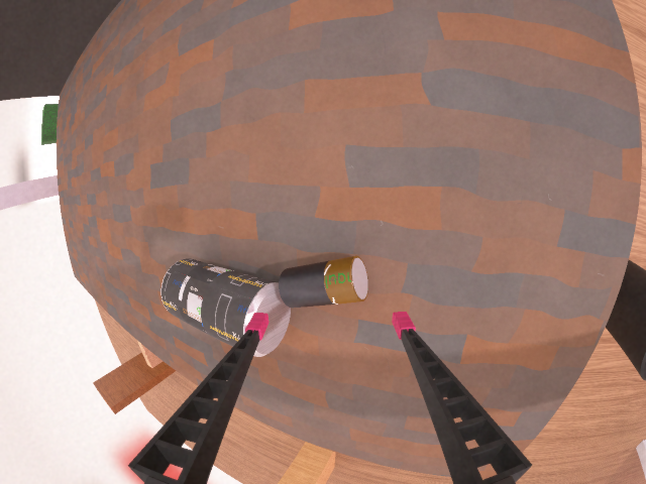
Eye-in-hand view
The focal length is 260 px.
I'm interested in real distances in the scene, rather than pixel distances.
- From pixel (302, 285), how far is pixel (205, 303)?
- about 8.5 cm
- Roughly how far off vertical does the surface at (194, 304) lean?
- about 67 degrees
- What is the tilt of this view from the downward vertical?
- about 29 degrees
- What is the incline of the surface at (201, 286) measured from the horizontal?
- about 52 degrees
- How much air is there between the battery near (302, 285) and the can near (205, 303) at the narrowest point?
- about 0.7 cm
